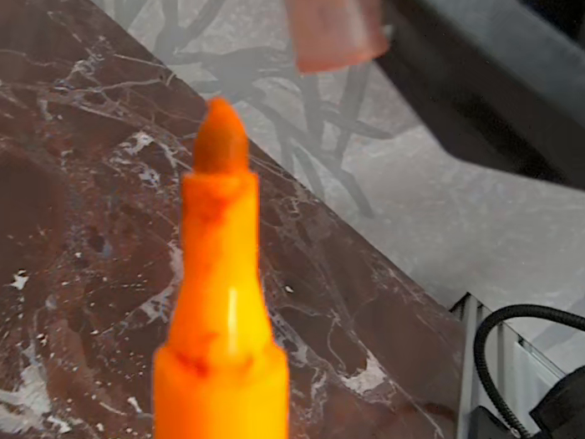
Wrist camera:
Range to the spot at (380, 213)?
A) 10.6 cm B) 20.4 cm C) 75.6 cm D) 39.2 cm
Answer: C)
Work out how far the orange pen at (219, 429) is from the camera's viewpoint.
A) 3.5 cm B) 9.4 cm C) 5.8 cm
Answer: C)
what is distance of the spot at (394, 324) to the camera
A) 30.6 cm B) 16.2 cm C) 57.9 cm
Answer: C)
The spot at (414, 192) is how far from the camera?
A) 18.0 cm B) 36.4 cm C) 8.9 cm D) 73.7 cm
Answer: D)
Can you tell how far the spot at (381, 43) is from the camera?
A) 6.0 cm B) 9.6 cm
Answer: B)
